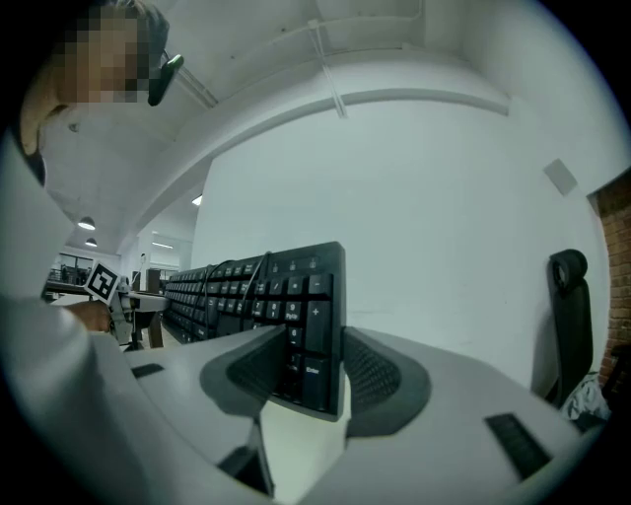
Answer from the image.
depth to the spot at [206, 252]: 77 cm
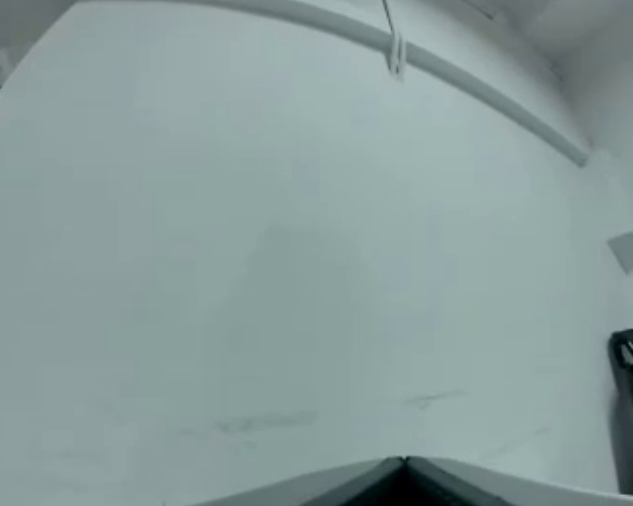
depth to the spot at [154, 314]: 45 cm
